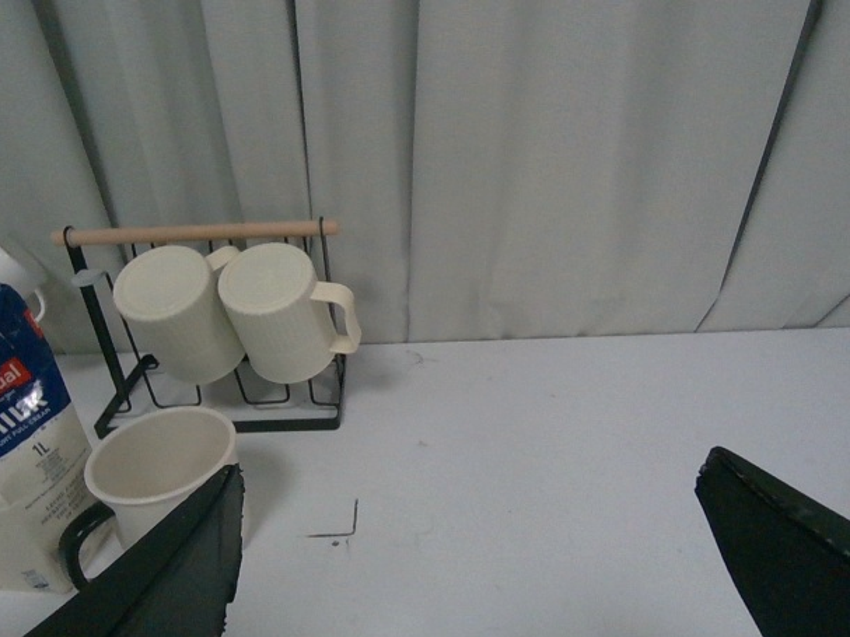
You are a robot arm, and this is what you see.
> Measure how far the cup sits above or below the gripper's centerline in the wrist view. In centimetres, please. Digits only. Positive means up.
-21.6
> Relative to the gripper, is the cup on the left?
Yep
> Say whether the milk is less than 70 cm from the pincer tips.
Yep
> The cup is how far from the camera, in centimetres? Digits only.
40.9
